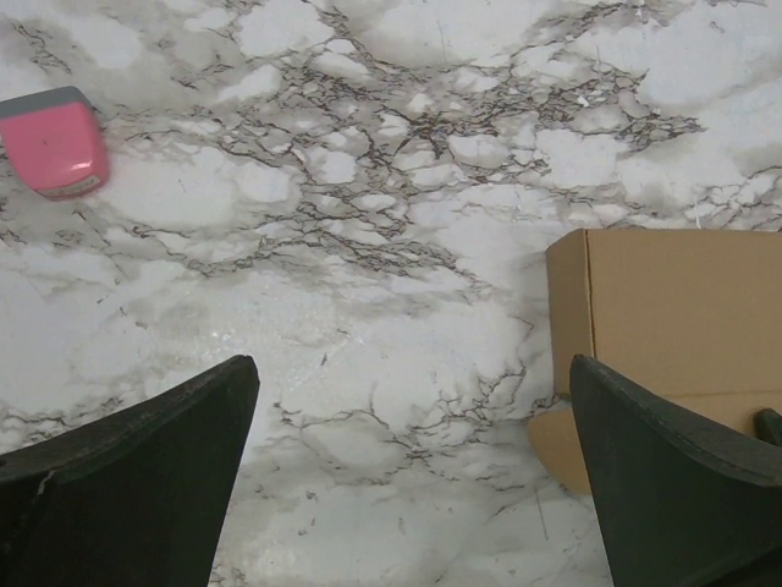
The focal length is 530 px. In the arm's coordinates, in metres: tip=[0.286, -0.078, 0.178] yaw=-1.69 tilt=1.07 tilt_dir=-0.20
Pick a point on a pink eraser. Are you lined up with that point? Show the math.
Pink eraser: pixel (49, 129)
Where the gripper would land if it went straight down: (380, 386)
Offset right in the image ~ -0.181 m
Offset up in the image ~ 0.133 m
Image right, in the arm's axes = (cos(yaw), sin(yaw)) = (cos(-1.69), sin(-1.69)) = (-0.119, -0.993)
Image up, in the arm's axes = (-sin(yaw), cos(yaw)) = (0.993, -0.119)
Move = offset right * image right + offset up * image up = -0.181 * (-0.119, -0.993) + 0.133 * (0.993, -0.119) = (0.154, 0.164) m
Target = tip + move = (0.286, -0.078) + (0.154, 0.164) = (0.440, 0.086) m
Length of the move = sqrt(0.154**2 + 0.164**2) = 0.225 m
Lined up (within 0.02 m)? 0.225 >= 0.02, so no
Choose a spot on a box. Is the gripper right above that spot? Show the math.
Box: pixel (722, 314)
Where the gripper would land if it went straight down: (380, 386)
Offset right in the image ~ 0.186 m
Offset up in the image ~ 0.038 m
Image right, in the arm's axes = (cos(yaw), sin(yaw)) = (cos(-1.69), sin(-1.69)) = (-0.119, -0.993)
Image up, in the arm's axes = (-sin(yaw), cos(yaw)) = (0.993, -0.119)
Move = offset right * image right + offset up * image up = 0.186 * (-0.119, -0.993) + 0.038 * (0.993, -0.119) = (0.016, -0.189) m
Target = tip + move = (0.286, -0.078) + (0.016, -0.189) = (0.302, -0.267) m
Length of the move = sqrt(0.016**2 + (-0.189)**2) = 0.190 m
Lined up (within 0.02 m)? 0.190 >= 0.02, so no
